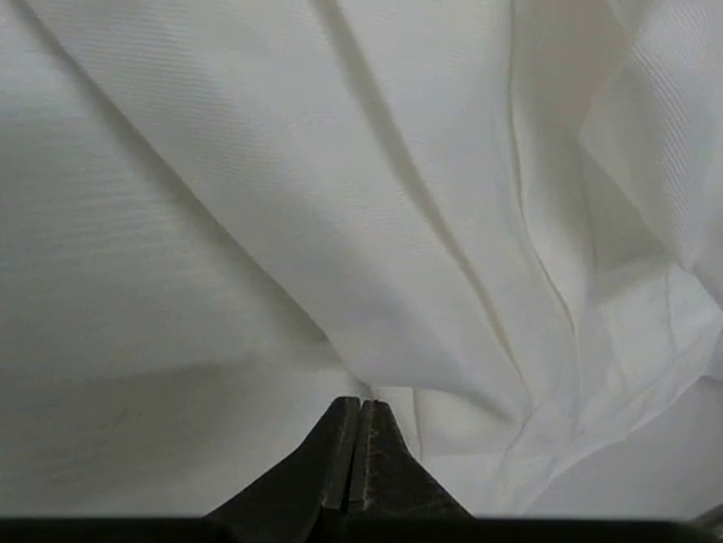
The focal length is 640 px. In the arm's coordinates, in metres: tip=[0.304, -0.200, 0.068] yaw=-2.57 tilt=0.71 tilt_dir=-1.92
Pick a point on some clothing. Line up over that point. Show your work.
Clothing: pixel (444, 191)
Going straight down, the gripper lands at: (261, 327)
Error right in the image ≈ 0.054 m
Error up in the image ≈ 0.036 m
Image right, in the arm's axes = (cos(yaw), sin(yaw)) = (cos(-2.57), sin(-2.57)) = (-0.841, -0.541)
Image up, in the arm's axes = (-sin(yaw), cos(yaw)) = (0.541, -0.841)
Move = error right * image right + error up * image up = 0.054 * (-0.841, -0.541) + 0.036 * (0.541, -0.841) = (-0.026, -0.059) m
New position = tip + move = (0.304, -0.200) + (-0.026, -0.059) = (0.278, -0.259) m
Length of the move = sqrt((-0.026)^2 + (-0.059)^2) = 0.064 m
Already lined up (within 0.02 m)? 0.064 >= 0.02, so no
